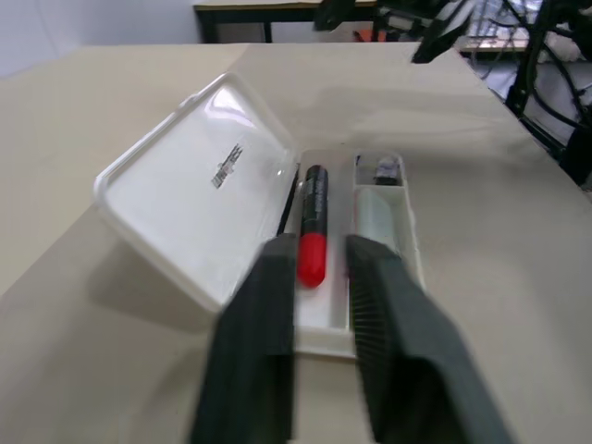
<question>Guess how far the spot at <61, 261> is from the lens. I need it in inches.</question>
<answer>9.3 inches.</answer>
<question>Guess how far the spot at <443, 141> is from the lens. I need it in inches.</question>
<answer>14.2 inches.</answer>
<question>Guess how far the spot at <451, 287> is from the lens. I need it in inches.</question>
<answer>8.1 inches.</answer>
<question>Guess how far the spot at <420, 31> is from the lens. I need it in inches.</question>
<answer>10.1 inches.</answer>
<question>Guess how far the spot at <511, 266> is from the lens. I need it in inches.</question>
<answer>8.6 inches.</answer>
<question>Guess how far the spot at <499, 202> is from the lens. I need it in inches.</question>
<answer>10.8 inches.</answer>
